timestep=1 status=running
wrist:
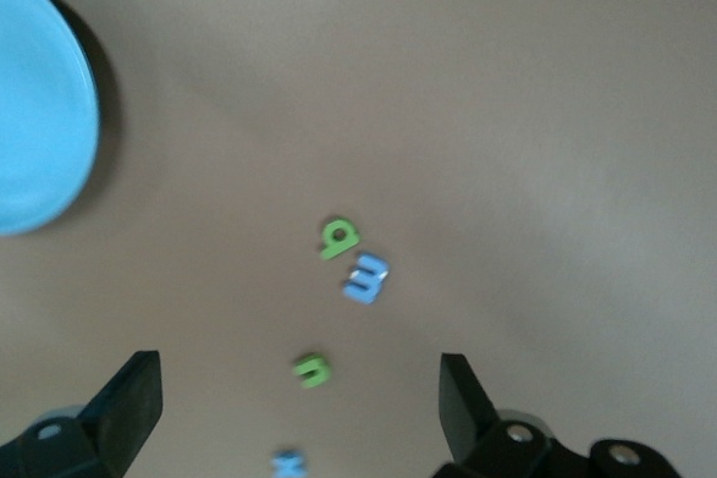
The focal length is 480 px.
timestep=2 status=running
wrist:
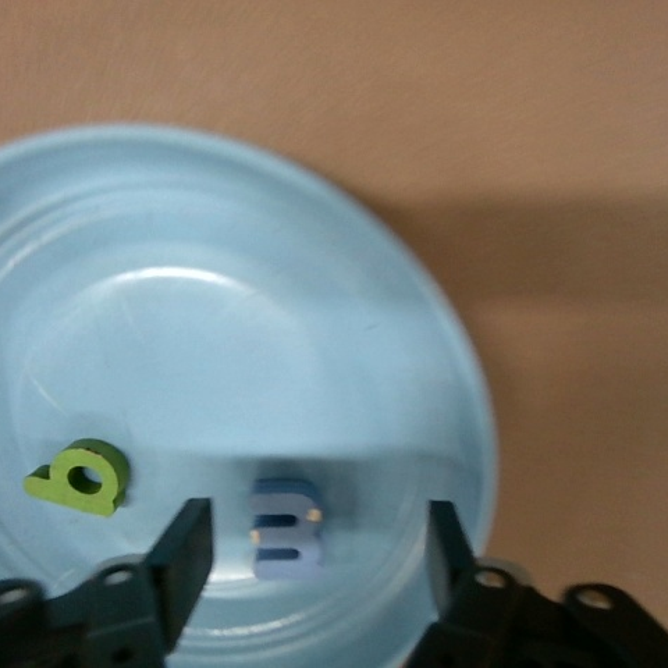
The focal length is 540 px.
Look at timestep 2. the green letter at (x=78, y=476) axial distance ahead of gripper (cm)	2
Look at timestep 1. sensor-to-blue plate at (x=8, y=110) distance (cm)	35
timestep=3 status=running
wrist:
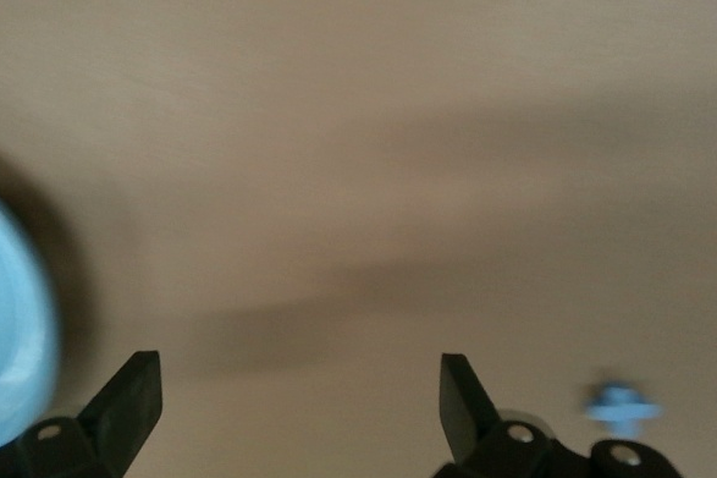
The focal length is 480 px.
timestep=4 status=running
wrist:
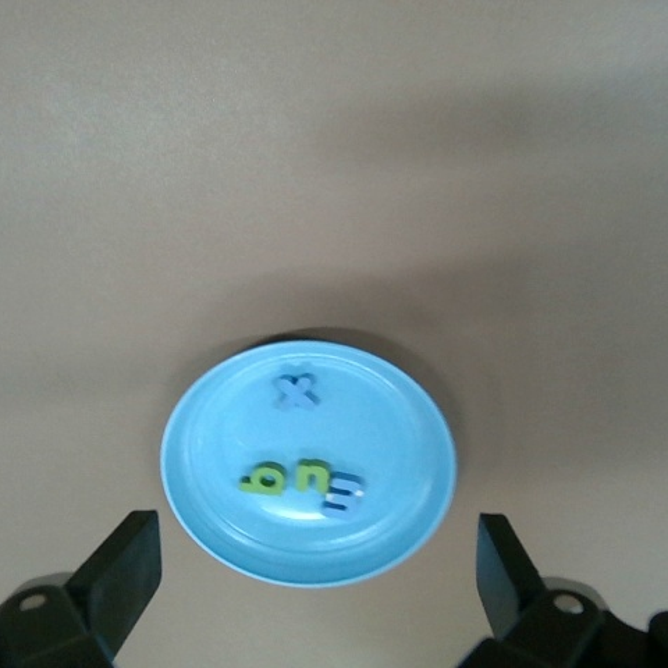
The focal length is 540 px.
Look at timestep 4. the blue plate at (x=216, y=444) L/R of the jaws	left
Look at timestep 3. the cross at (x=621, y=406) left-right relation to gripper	right
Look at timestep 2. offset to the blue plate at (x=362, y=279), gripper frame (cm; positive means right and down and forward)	(+1, -8, +0)
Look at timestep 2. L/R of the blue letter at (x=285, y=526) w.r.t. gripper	left
